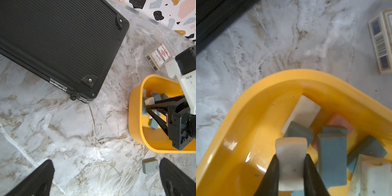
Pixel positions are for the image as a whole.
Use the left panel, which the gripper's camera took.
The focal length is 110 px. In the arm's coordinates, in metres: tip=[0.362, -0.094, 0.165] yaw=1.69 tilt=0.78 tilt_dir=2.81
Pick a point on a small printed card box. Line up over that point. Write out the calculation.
Small printed card box: pixel (158, 57)
Where the gripper would land: (78, 143)
Offset right in the image ≈ 0.229 m
Offset up in the image ≈ 0.229 m
Image right, in the arm's axes = (cos(yaw), sin(yaw)) = (cos(1.69), sin(1.69)) = (-0.119, 0.993)
Image up, in the arm's axes = (-sin(yaw), cos(yaw)) = (-0.993, -0.119)
Move = offset right × image right + offset up × image up = 0.229 × (-0.119, 0.993) + 0.229 × (-0.993, -0.119) = (-0.255, 0.200) m
New position = tip + move = (0.362, -0.094) + (-0.255, 0.200) = (0.107, 0.106) m
Length of the move = √((-0.255)² + 0.200²) = 0.324 m
Lined up already (within 0.02 m)? 0.324 ≥ 0.02, so no
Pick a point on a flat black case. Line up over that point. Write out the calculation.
Flat black case: pixel (40, 38)
Where the gripper would land: (78, 143)
Offset right in the image ≈ -0.079 m
Offset up in the image ≈ 0.162 m
Image right, in the arm's axes = (cos(yaw), sin(yaw)) = (cos(1.69), sin(1.69)) = (-0.119, 0.993)
Image up, in the arm's axes = (-sin(yaw), cos(yaw)) = (-0.993, -0.119)
Move = offset right × image right + offset up × image up = -0.079 × (-0.119, 0.993) + 0.162 × (-0.993, -0.119) = (-0.151, -0.098) m
New position = tip + move = (0.362, -0.094) + (-0.151, -0.098) = (0.211, -0.192) m
Length of the move = √((-0.151)² + (-0.098)²) = 0.180 m
Lined up already (within 0.02 m)? 0.180 ≥ 0.02, so no
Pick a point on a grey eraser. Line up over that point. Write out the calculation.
Grey eraser: pixel (150, 167)
Where the gripper would land: (78, 143)
Offset right in the image ≈ 0.184 m
Offset up in the image ≈ -0.064 m
Image right, in the arm's axes = (cos(yaw), sin(yaw)) = (cos(1.69), sin(1.69)) = (-0.119, 0.993)
Image up, in the arm's axes = (-sin(yaw), cos(yaw)) = (-0.993, -0.119)
Move = offset right × image right + offset up × image up = 0.184 × (-0.119, 0.993) + (-0.064) × (-0.993, -0.119) = (0.042, 0.190) m
New position = tip + move = (0.362, -0.094) + (0.042, 0.190) = (0.404, 0.096) m
Length of the move = √(0.042² + 0.190²) = 0.195 m
Lined up already (within 0.02 m)? 0.195 ≥ 0.02, so no
